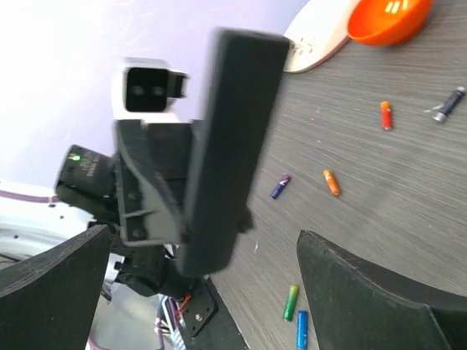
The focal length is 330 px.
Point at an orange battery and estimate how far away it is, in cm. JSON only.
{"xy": [329, 177], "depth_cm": 44.1}
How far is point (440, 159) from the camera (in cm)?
34.3
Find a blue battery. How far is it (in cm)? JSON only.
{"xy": [303, 315], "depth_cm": 38.2}
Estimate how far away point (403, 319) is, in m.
0.069
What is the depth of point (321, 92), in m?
0.548
